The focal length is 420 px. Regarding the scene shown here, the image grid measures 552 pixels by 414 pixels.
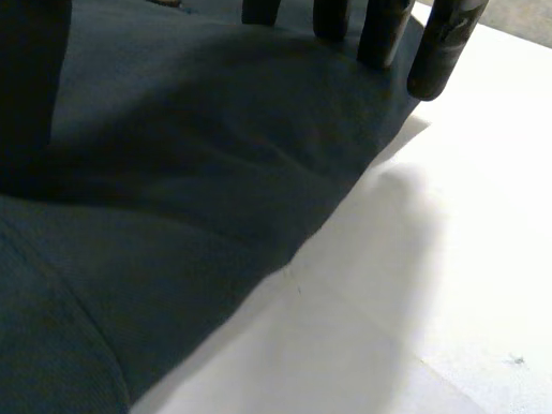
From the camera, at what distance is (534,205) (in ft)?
1.030

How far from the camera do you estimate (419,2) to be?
600mm

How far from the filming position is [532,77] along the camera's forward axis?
0.444m

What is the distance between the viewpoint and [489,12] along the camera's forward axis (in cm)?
55.3

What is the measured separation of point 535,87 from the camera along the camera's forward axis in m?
0.432

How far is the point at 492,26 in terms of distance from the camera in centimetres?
55.7
